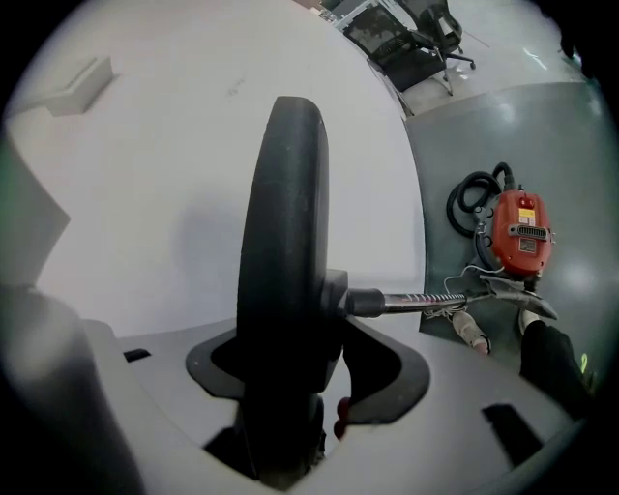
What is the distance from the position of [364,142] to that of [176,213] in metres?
0.479

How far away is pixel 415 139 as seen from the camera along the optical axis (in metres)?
0.816

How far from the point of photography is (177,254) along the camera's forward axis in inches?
5.03

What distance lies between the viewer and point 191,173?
0.133 metres

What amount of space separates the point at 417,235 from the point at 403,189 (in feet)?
0.818

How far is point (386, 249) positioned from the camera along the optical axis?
15.91 inches

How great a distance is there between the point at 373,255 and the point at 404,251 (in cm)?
25.3

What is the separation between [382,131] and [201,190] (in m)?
0.686

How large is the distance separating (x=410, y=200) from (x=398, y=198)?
0.176 m

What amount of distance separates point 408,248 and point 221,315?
65.0 centimetres

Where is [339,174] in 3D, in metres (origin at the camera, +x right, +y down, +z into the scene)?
(0.067, -0.155, 0.287)

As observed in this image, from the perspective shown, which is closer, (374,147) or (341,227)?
(341,227)

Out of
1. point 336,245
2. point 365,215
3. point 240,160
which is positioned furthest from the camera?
point 365,215

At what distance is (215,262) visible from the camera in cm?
15.3

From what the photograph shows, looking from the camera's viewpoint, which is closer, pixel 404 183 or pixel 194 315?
pixel 194 315

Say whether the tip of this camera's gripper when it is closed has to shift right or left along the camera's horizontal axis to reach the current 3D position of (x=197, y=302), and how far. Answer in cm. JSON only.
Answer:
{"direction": "left", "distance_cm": 12.0}

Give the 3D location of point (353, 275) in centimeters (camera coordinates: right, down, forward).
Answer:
(9.8, 6.0, 30.5)

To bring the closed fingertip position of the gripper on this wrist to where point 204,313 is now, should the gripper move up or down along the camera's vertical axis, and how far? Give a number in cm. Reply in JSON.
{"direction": "down", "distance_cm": 2.5}

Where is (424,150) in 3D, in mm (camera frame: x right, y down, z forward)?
(839, -706, 777)

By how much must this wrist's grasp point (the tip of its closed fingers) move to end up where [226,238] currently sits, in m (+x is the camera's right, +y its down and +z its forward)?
(-0.091, -0.064, 0.055)

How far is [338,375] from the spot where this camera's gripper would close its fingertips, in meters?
0.296

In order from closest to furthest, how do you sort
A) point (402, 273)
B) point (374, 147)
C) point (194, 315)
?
point (194, 315), point (374, 147), point (402, 273)

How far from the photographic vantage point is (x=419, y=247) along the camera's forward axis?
0.650 meters

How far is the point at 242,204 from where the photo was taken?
0.172 m

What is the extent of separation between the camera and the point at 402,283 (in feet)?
1.607

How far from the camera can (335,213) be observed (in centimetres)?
27.4

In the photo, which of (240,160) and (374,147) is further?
(374,147)
